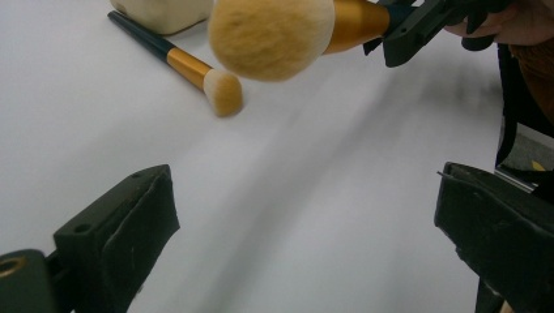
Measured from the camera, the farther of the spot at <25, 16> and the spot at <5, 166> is the spot at <25, 16>.
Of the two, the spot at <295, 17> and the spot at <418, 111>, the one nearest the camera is the spot at <295, 17>.
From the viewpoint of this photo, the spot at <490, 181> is 74 millimeters away.
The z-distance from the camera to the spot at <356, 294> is 166 millimeters.
